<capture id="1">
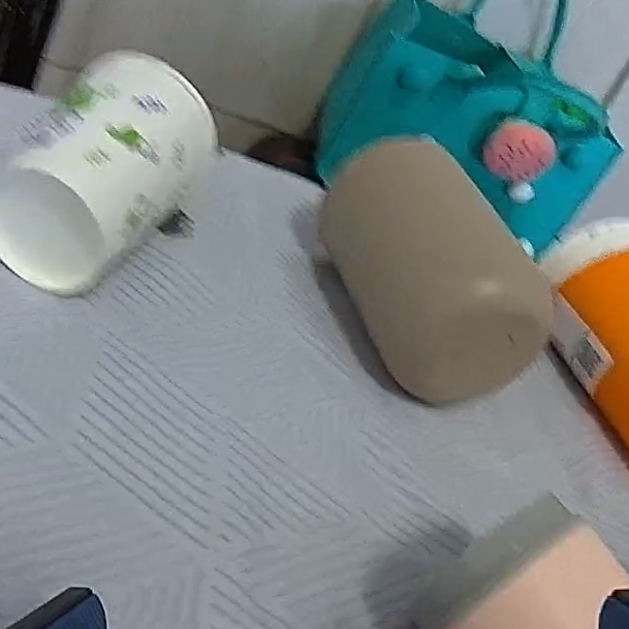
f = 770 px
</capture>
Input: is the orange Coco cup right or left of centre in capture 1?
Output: Right.
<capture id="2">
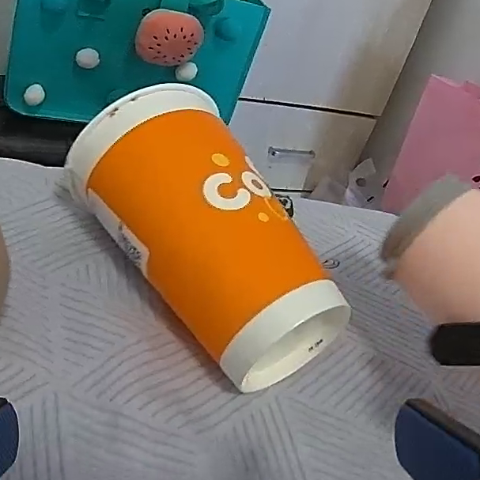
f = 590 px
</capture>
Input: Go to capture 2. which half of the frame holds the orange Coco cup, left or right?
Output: Left.
